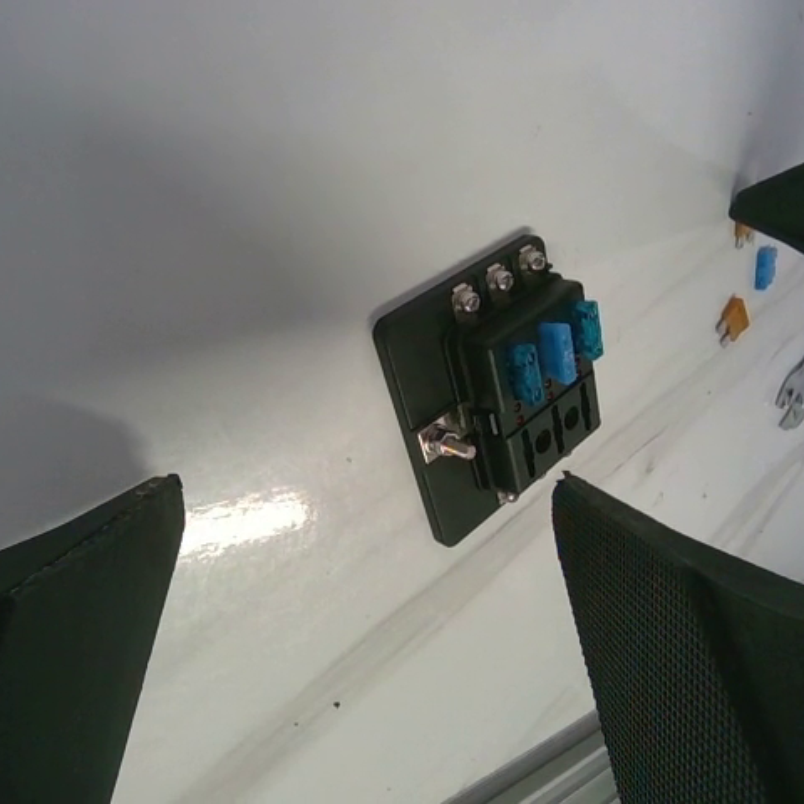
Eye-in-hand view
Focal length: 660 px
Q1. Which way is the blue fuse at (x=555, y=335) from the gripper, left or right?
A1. From what I can see, right.

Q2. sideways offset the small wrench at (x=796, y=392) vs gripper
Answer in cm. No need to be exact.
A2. Roughly 25 centimeters right.

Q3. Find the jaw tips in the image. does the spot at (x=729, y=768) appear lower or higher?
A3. In the image, the spot at (x=729, y=768) appears lower than the jaw tips.

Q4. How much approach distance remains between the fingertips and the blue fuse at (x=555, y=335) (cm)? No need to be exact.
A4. Something like 6 centimeters.

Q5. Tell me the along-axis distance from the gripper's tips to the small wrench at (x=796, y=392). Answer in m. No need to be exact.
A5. The small wrench at (x=796, y=392) is 0.16 meters ahead.

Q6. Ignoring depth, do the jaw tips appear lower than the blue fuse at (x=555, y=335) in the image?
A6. Yes.

